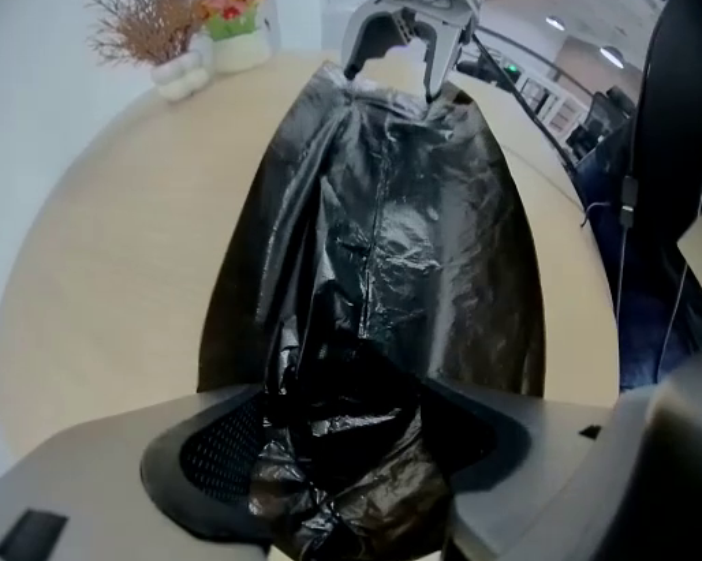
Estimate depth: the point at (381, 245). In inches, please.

5.2 inches

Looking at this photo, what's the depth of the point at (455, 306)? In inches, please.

5.0 inches

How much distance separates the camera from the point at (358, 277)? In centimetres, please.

12.4 centimetres

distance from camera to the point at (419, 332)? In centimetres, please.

12.0 centimetres

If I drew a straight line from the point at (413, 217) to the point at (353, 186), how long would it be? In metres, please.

0.049 metres

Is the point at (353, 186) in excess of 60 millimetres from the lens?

yes

